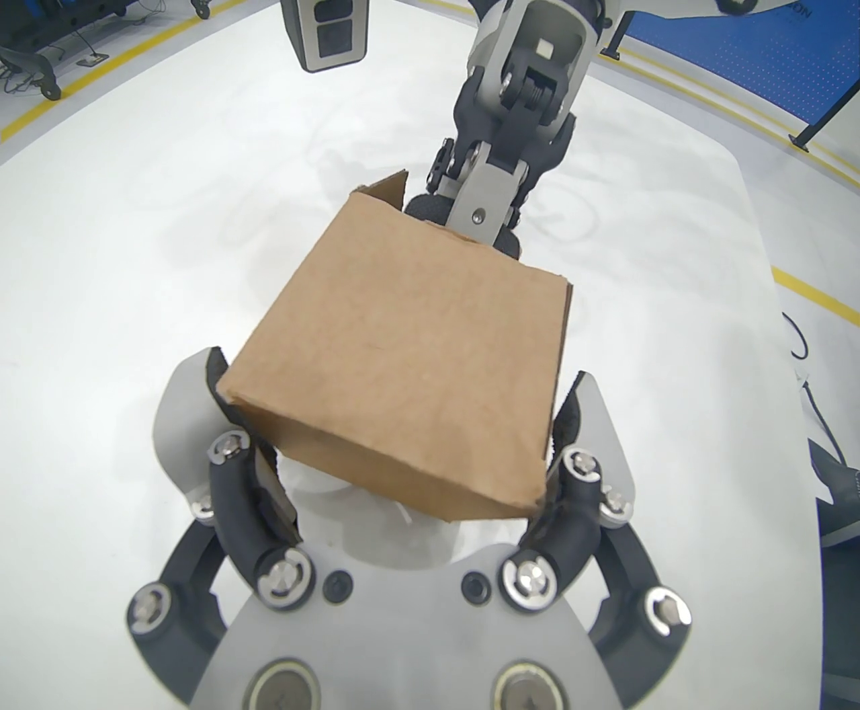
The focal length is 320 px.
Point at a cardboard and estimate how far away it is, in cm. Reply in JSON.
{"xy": [401, 366], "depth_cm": 9.1}
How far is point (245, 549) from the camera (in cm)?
6.4
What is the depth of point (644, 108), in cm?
38.0
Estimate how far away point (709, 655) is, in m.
0.13
